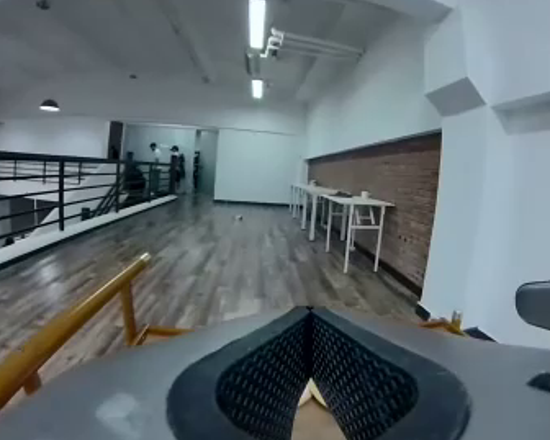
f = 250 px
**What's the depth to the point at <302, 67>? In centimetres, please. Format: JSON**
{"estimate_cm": 407}

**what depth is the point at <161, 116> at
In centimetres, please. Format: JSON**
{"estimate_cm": 527}

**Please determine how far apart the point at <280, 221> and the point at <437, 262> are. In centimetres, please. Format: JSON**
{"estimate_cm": 347}

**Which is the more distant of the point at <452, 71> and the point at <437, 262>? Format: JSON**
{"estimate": "point at <437, 262>"}

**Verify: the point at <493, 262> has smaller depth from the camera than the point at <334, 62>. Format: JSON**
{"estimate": true}

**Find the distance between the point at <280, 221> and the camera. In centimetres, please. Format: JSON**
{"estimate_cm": 479}

